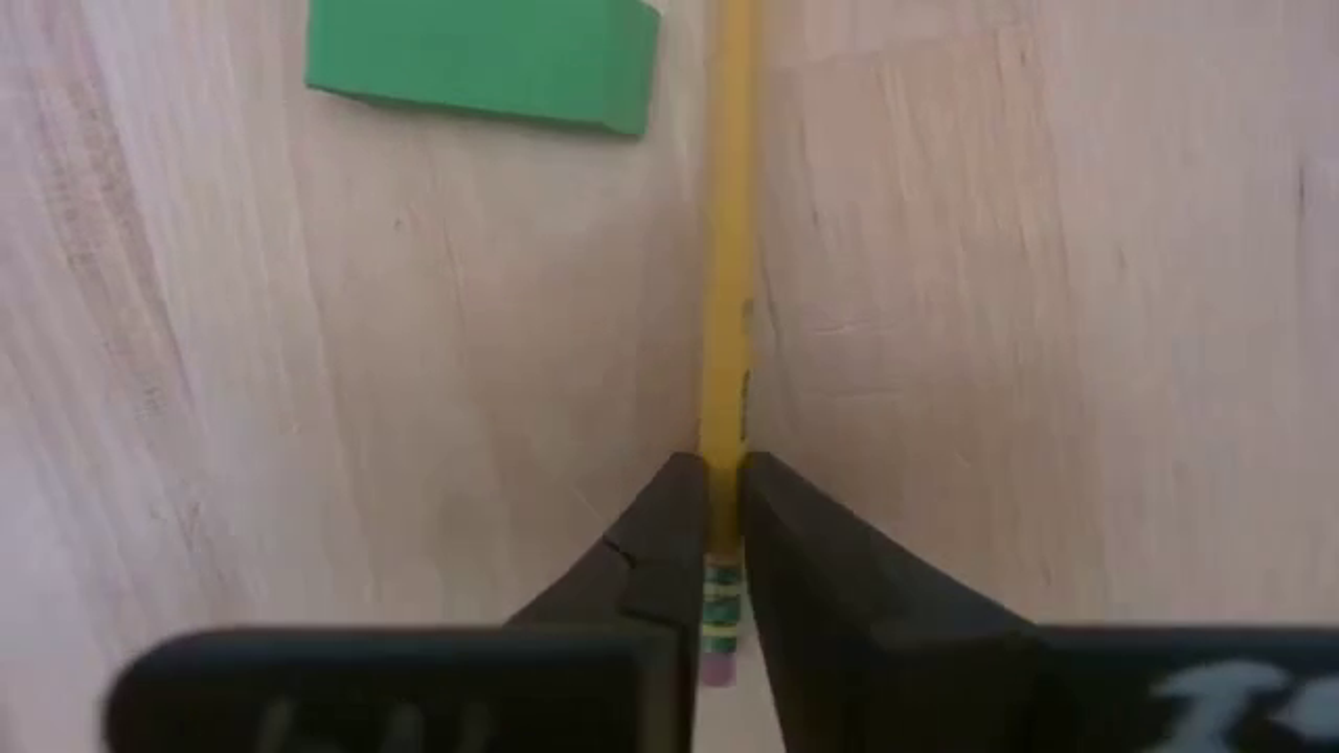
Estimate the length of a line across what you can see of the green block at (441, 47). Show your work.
Physical size ≈ 4.4 cm
Edges: (307, 33), (651, 69)
Size in the image = √((651 - 307)² + (69 - 33)²) = 346 px
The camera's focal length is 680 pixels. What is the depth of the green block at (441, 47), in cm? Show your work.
Depth = focal length × physical size / size in the image = 680 × 4.4 / 346 = 8.6 cm
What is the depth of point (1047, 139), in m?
0.09
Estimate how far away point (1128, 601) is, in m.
0.10
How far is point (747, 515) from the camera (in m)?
0.09
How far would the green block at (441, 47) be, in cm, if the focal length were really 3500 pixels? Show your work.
Depth = focal length × physical size / size in the image = 3500 × 4.4 / 346 = 44.5 cm
